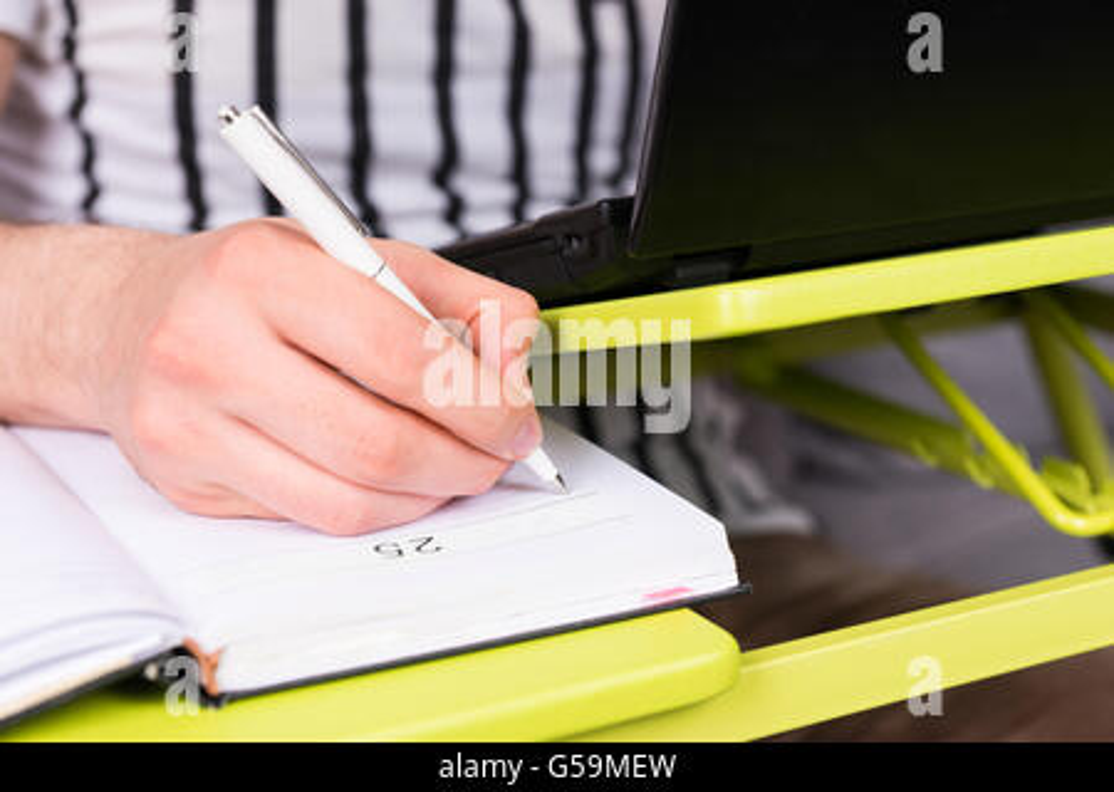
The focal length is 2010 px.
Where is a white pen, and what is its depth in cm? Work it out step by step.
Pixel: (325, 216)
Edge pixels: (226, 107), (563, 488)
Size in pixels = sqrt((563 - 226)**2 + (488 - 107)**2) = 509 px
True size ~ 12.5 cm
Depth = focal length * true size / size in pixels = 2010 * 12.5 / 509 = 49.4 cm
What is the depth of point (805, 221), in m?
0.511
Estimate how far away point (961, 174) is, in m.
0.528
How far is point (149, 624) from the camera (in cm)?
45.8
